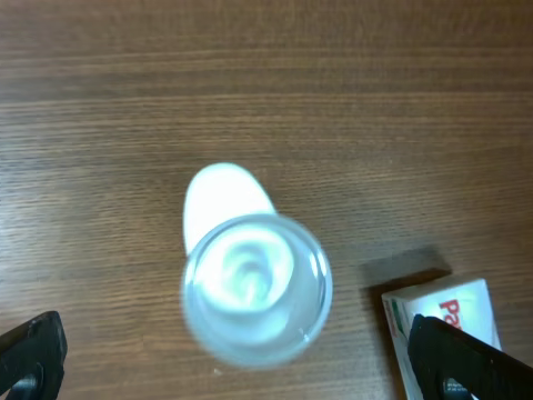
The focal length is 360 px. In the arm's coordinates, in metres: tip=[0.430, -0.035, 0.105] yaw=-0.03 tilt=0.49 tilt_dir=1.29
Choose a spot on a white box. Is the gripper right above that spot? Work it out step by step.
White box: pixel (451, 299)
Spot straight below the gripper: (220, 268)
Offset right in the image: about 0.122 m
Offset up in the image: about -0.014 m
Image right, in the arm's axes = (cos(yaw), sin(yaw)) = (cos(-0.03), sin(-0.03)) = (1.000, -0.030)
Image up, in the arm's axes = (-sin(yaw), cos(yaw)) = (0.030, 1.000)
Move = offset right * image right + offset up * image up = 0.122 * (1.000, -0.030) + (-0.014) * (0.030, 1.000) = (0.122, -0.018) m
New position = tip + move = (0.430, -0.035) + (0.122, -0.018) = (0.552, -0.053) m
Distance to move = sqrt(0.122^2 + (-0.018)^2) = 0.123 m
Lined up (within 0.02 m)? 0.123 >= 0.02, so no
